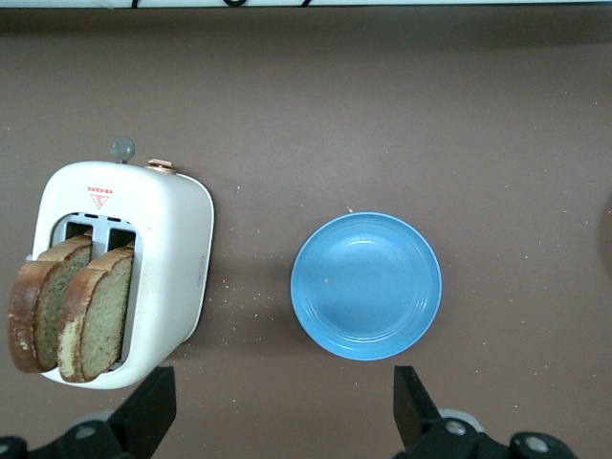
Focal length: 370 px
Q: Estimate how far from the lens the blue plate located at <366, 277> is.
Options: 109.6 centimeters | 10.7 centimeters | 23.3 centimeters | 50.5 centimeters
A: 50.5 centimeters
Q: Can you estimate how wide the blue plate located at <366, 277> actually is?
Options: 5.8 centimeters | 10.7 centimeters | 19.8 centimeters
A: 19.8 centimeters
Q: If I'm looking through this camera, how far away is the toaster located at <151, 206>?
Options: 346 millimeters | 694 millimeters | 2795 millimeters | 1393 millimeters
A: 346 millimeters
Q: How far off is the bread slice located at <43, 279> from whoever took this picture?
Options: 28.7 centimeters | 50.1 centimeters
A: 28.7 centimeters
